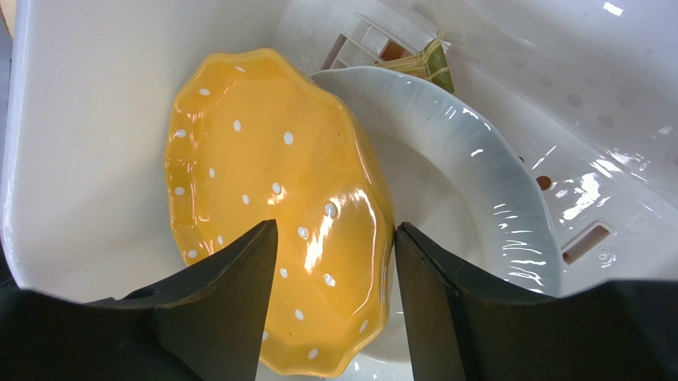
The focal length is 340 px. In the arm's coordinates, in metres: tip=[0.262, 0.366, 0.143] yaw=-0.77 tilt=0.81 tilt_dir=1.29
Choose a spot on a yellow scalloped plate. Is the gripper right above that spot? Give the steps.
Yellow scalloped plate: at (271, 183)
Spot straight below the gripper: (348, 219)
Error right in the image ≈ -0.058 m
Error up in the image ≈ 0.011 m
Image right, in the arm's axes = (cos(yaw), sin(yaw)) = (cos(-0.77), sin(-0.77)) = (0.718, -0.696)
Image up, in the arm's axes = (-sin(yaw), cos(yaw)) = (0.696, 0.718)
Move = error right × image right + error up × image up = -0.058 × (0.718, -0.696) + 0.011 × (0.696, 0.718) = (-0.034, 0.048) m
Target = tip + move = (0.262, 0.366) + (-0.034, 0.048) = (0.228, 0.414) m
Distance to move = √((-0.034)² + 0.048²) = 0.059 m
Lined up (within 0.02 m)? 0.059 ≥ 0.02, so no
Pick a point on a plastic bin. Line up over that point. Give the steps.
Plastic bin: at (79, 119)
Spot straight below the gripper: (348, 219)
Error right in the image ≈ -0.152 m
Error up in the image ≈ 0.049 m
Image right, in the arm's axes = (cos(yaw), sin(yaw)) = (cos(-0.77), sin(-0.77)) = (0.718, -0.696)
Image up, in the arm's axes = (-sin(yaw), cos(yaw)) = (0.696, 0.718)
Move = error right × image right + error up × image up = -0.152 × (0.718, -0.696) + 0.049 × (0.696, 0.718) = (-0.075, 0.141) m
Target = tip + move = (0.262, 0.366) + (-0.075, 0.141) = (0.187, 0.507) m
Distance to move = √((-0.075)² + 0.141²) = 0.160 m
Lined up already (within 0.02 m)? 0.160 ≥ 0.02, so no
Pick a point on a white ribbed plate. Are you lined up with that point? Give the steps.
White ribbed plate: at (477, 183)
Spot straight below the gripper: (348, 219)
Error right in the image ≈ 0.055 m
Error up in the image ≈ 0.018 m
Image right, in the arm's axes = (cos(yaw), sin(yaw)) = (cos(-0.77), sin(-0.77)) = (0.718, -0.696)
Image up, in the arm's axes = (-sin(yaw), cos(yaw)) = (0.696, 0.718)
Move = error right × image right + error up × image up = 0.055 × (0.718, -0.696) + 0.018 × (0.696, 0.718) = (0.052, -0.025) m
Target = tip + move = (0.262, 0.366) + (0.052, -0.025) = (0.314, 0.341) m
Distance to move = √(0.052² + (-0.025)²) = 0.058 m
Lined up (within 0.02 m)? 0.058 ≥ 0.02, so no
